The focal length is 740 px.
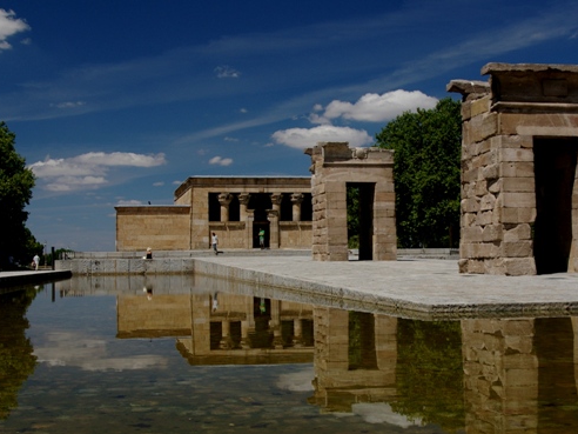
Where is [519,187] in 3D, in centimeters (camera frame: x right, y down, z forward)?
(501, -64, 1613)

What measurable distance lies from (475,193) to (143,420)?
14.4m

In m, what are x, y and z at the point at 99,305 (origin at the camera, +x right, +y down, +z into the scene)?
(-3.63, 1.68, 14.03)

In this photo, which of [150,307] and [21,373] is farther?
[150,307]

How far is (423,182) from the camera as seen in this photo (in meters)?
48.0

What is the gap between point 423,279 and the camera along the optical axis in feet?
48.5

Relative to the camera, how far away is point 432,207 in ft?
158

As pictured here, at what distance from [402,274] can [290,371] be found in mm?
11383

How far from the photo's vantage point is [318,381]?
5.16m

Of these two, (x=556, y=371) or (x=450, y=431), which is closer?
(x=450, y=431)

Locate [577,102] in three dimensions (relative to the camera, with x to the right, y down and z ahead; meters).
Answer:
(6.44, -2.55, 16.61)

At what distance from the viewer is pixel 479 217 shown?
17.2m

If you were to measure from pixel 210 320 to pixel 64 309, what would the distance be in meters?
3.97

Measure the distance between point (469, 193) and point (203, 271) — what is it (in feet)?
45.7

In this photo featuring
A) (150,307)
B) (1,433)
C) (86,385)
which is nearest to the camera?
(1,433)

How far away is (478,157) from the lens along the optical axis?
17228 millimetres

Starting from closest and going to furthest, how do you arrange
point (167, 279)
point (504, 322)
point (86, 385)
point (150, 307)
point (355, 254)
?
point (86, 385), point (504, 322), point (150, 307), point (167, 279), point (355, 254)

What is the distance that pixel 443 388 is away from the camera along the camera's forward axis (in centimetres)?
481

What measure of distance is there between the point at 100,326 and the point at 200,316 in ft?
4.96

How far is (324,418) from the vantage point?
4083 millimetres

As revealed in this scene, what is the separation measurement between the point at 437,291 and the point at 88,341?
566 cm

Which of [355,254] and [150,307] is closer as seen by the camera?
[150,307]

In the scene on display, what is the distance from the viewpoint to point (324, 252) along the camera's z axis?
28266mm
